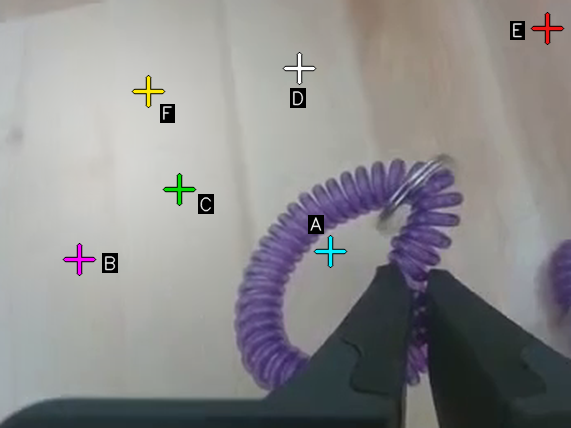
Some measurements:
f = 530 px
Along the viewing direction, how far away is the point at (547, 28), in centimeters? 17.0 cm.
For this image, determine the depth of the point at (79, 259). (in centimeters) 17.9 cm.
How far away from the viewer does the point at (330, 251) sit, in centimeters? 16.3 cm.
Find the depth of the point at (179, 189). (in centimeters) 17.9 cm.
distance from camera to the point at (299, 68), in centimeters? 18.4 cm.
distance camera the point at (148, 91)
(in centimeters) 19.3 cm.
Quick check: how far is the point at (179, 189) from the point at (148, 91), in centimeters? 4.0 cm.
